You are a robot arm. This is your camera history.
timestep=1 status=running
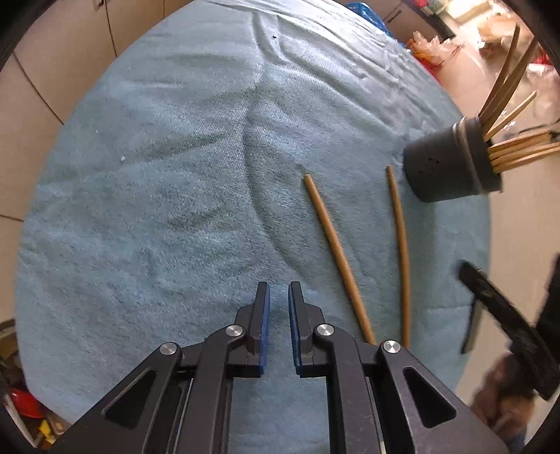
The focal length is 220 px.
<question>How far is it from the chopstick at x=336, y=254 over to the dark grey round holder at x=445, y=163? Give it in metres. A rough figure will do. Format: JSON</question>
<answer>{"result_m": 0.14}</answer>
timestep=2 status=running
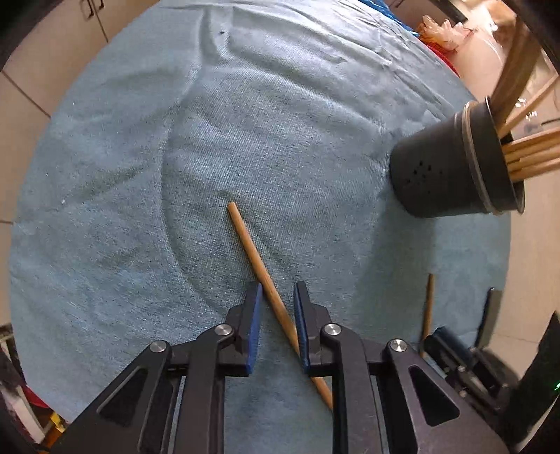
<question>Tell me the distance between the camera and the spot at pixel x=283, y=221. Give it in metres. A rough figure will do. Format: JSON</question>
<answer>{"result_m": 0.13}</answer>
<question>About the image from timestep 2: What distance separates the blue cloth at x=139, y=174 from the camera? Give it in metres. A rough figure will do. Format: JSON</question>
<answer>{"result_m": 0.11}</answer>
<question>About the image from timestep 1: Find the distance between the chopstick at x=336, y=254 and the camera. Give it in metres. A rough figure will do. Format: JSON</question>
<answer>{"result_m": 0.15}</answer>
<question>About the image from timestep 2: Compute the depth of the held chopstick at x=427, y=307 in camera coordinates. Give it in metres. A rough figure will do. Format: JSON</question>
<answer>{"result_m": 0.16}</answer>
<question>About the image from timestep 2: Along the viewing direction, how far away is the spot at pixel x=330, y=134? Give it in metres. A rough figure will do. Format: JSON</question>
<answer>{"result_m": 0.14}</answer>
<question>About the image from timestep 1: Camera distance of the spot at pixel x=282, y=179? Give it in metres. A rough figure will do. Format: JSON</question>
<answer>{"result_m": 0.14}</answer>
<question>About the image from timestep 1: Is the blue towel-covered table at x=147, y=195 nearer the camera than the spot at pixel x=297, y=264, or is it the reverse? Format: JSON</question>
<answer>{"result": "blue towel-covered table at x=147, y=195"}</answer>
